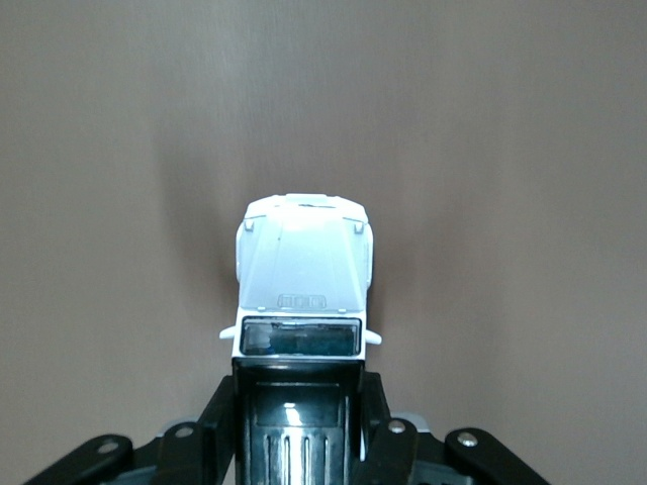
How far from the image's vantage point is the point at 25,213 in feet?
0.520

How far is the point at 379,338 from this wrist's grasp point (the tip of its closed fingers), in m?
0.041

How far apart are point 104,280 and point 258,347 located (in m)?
0.084

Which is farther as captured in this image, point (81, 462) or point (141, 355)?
point (141, 355)

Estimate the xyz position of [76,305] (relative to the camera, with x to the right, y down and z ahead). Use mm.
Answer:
(-107, 25, 165)

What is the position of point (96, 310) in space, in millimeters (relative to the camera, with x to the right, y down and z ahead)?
(-98, 27, 166)

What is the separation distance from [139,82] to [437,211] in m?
0.132

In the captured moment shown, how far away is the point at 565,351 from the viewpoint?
0.595 ft

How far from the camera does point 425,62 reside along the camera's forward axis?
158 mm

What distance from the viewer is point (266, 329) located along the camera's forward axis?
12.8cm

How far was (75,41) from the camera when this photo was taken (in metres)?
0.150

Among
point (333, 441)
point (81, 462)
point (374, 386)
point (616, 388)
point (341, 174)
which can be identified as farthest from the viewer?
point (616, 388)

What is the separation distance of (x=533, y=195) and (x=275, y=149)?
113 mm

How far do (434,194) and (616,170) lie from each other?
8.2 centimetres

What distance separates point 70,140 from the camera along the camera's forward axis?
15.5cm

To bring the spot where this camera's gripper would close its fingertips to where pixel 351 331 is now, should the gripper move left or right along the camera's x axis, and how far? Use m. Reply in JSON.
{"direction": "right", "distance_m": 0.018}

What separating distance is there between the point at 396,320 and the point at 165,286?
10.1 centimetres

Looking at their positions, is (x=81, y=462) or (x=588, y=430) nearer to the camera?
(x=81, y=462)

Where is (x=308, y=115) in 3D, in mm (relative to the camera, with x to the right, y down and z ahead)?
(-7, -53, 159)

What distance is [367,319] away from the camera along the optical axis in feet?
0.568

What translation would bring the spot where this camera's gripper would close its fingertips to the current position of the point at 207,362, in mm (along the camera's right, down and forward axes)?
(-42, -11, 8)

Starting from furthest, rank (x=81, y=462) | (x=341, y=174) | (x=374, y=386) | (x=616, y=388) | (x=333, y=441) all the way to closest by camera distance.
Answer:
(x=616, y=388), (x=341, y=174), (x=374, y=386), (x=333, y=441), (x=81, y=462)

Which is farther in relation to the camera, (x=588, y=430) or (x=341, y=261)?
(x=588, y=430)

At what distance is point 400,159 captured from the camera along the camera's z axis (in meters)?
0.164

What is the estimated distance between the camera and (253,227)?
133mm

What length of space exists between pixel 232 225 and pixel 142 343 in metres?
0.065

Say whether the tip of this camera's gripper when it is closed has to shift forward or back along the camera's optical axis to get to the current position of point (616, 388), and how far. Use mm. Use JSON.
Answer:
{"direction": "forward", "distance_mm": 21}
